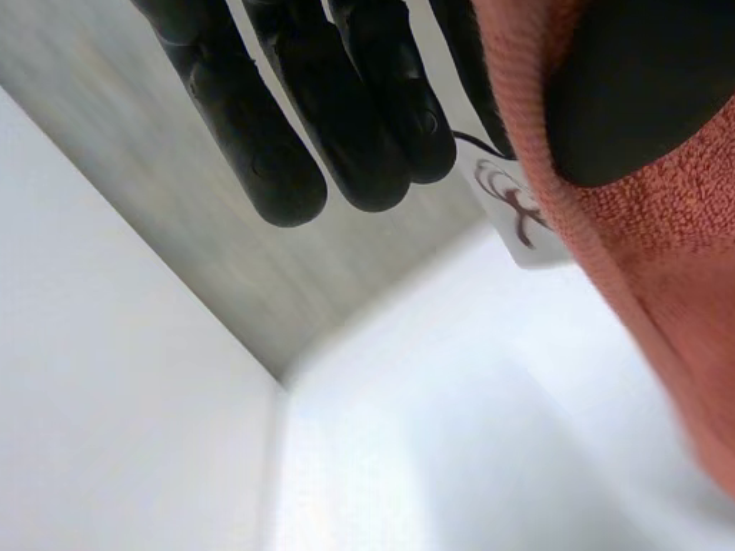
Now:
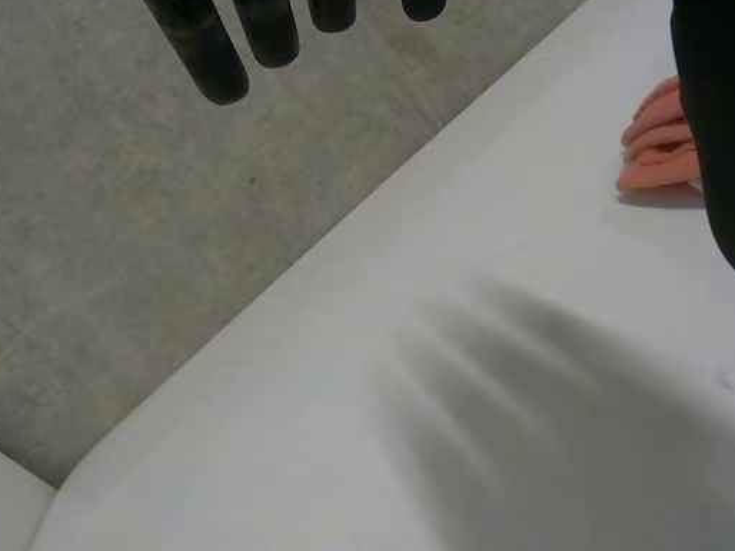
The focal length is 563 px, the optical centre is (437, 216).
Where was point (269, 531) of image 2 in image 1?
[616, 530]
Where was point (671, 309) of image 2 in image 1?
out of view
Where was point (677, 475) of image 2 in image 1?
out of view
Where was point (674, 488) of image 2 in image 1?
out of view
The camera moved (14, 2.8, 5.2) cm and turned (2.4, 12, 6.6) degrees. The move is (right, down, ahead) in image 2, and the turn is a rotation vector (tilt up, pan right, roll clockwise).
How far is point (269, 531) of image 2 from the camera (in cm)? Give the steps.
In image 1: (616, 530)
Lens distortion: small
Corrected for the turn = (616, 530) rotated by (-2.4, -12, -6.6) degrees = (530, 529)
Shift in x = 530 − 269 = 261 px
Pixels from centre = 530 − 437 = 93 px
Depth = (focal length × move right − pixels from centre × move ahead) / shift = (563 × 14 − 93 × 5.2) / 261 = (7882 − 483.6) / 261 = 7398.4 / 261 = 28.3 cm
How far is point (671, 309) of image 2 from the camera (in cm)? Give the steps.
In image 1: out of view, so can't triangulate
Depth by eye ≈ 25.5 cm
